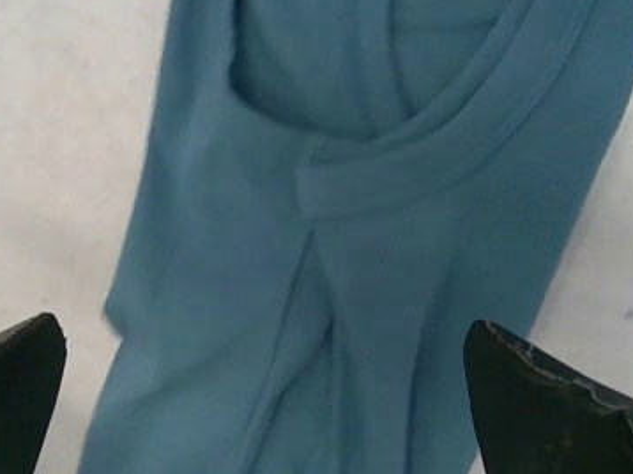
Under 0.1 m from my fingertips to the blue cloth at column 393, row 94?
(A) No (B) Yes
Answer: A
